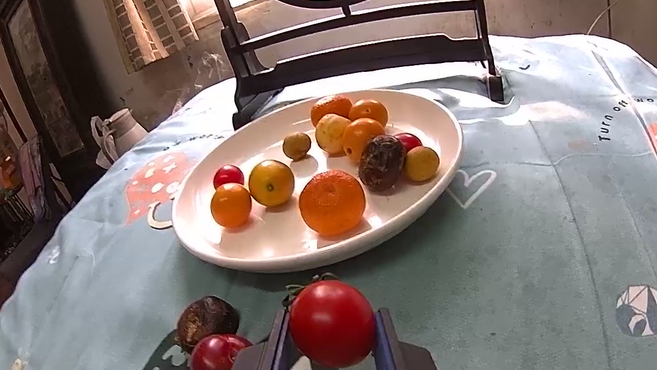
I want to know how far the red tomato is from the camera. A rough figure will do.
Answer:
104 millimetres.
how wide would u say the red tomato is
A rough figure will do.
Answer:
28 millimetres.
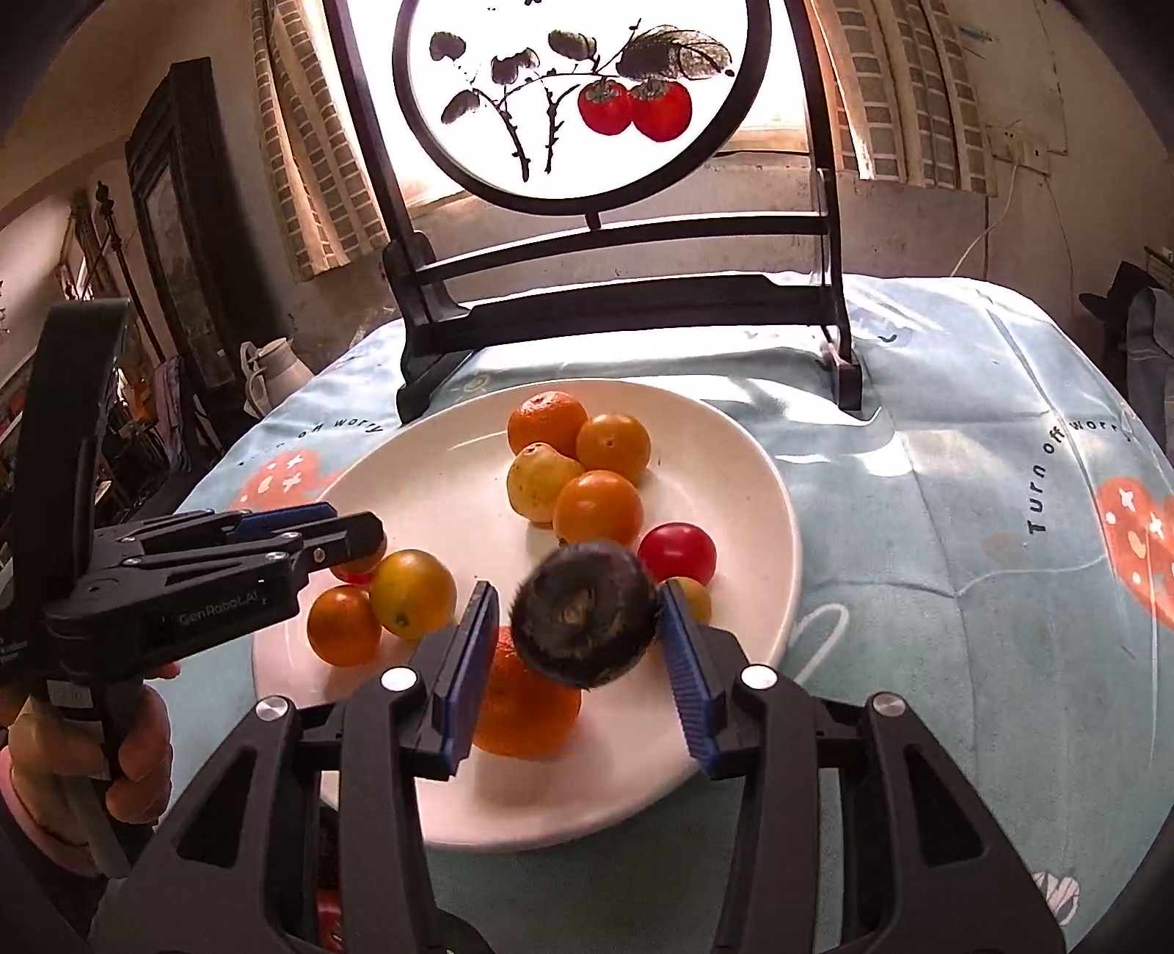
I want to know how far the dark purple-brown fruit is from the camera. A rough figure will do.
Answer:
106 millimetres.
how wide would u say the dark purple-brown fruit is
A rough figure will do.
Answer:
39 millimetres.
